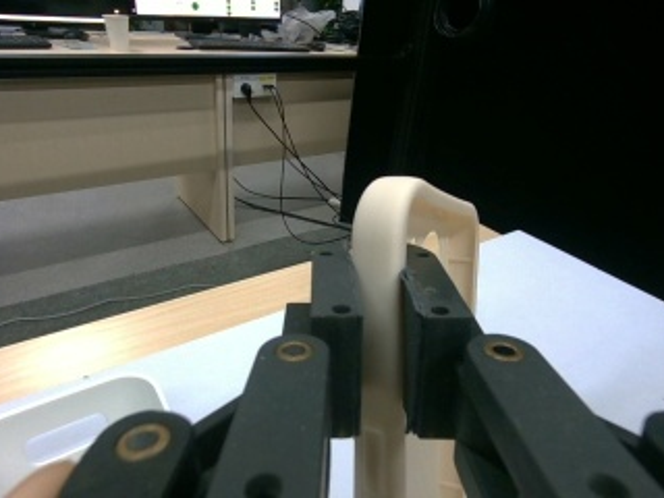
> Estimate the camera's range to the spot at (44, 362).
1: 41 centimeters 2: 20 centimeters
1
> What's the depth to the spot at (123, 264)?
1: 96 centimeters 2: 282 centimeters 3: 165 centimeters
3
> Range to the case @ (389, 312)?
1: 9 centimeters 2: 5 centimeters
1
